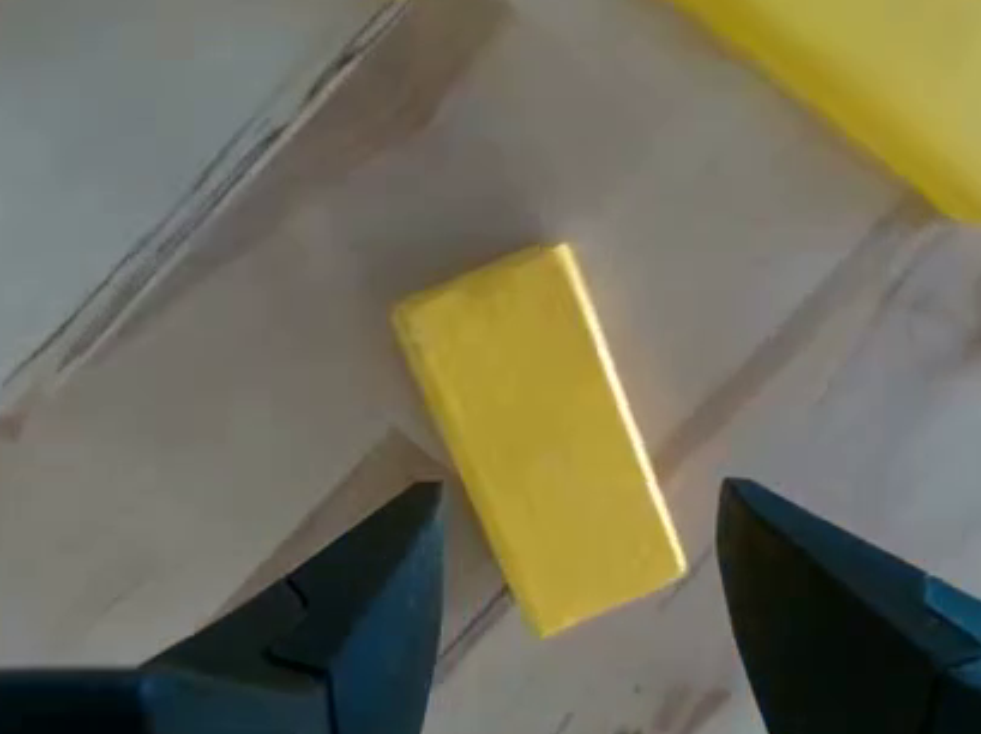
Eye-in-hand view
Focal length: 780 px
The distance separating the yellow bar near (538, 435) from the fingertips is 0.018 m.
